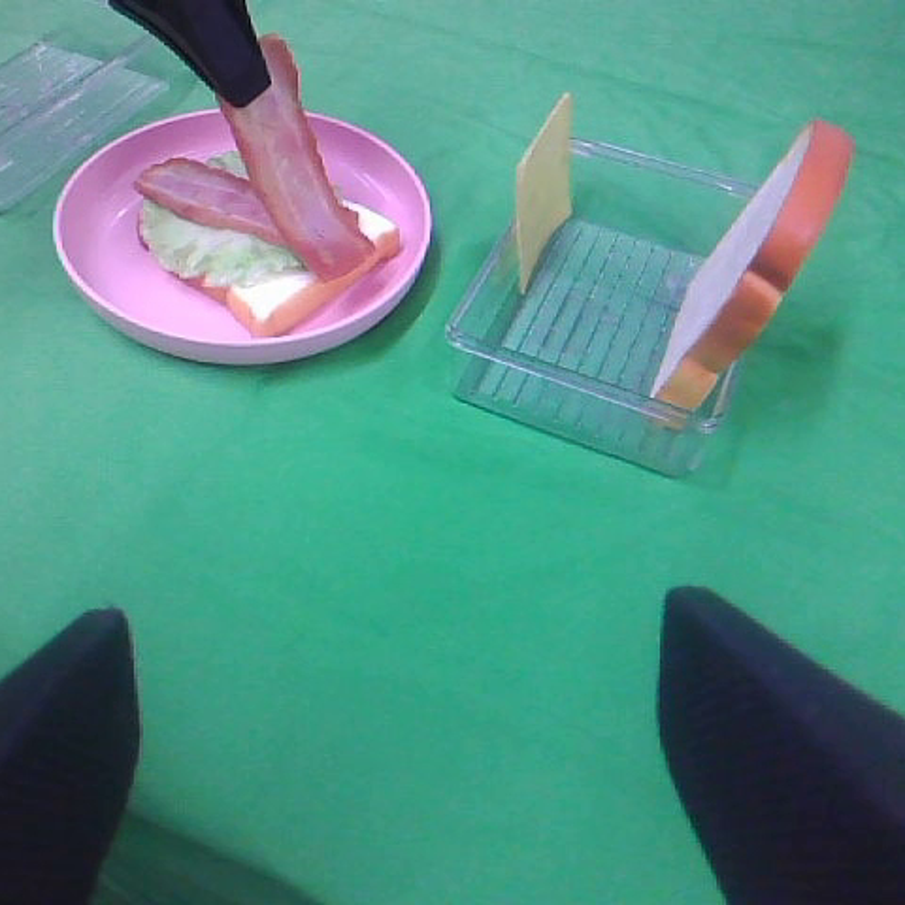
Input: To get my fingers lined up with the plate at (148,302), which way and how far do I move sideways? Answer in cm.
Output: 11.9 cm left
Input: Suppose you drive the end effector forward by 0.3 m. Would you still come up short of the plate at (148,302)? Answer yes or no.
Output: yes
